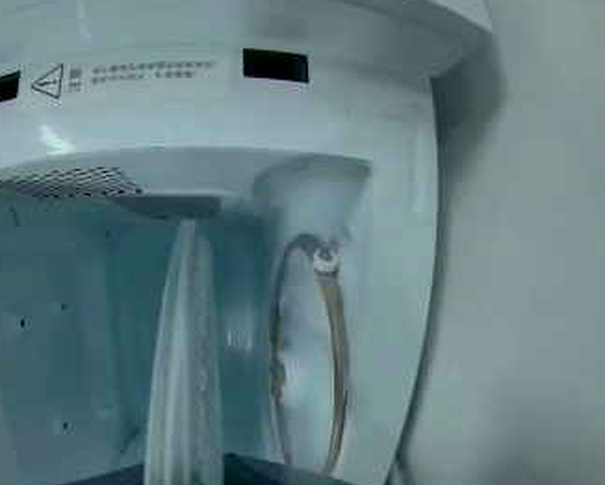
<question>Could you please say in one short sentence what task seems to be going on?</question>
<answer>A clear glass turntable plate seems to be being put into or taken out of a microwave.</answer>
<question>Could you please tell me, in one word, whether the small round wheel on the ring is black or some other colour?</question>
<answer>White</answer>
<question>which one is more distant pixel [99, 106] or pixel [388, 337]
Answer in a sentence.</question>
<answer>As for pixel [99, 106] and pixel [388, 337], the farther away is pixel [388, 337].</answer>
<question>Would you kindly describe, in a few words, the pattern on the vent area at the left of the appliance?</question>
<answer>Rows of small dark holes</answer>
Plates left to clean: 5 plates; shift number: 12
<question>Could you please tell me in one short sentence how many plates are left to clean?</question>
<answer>There are 5 plates left to clean.</answer>
<question>Find the depth of the warning label seen at [130, 71]. Answer in cm. Answer in a sentence.</question>
<answer>The range from the camera to the warning label seen at [130, 71] is 8.0 centimeters.</answer>
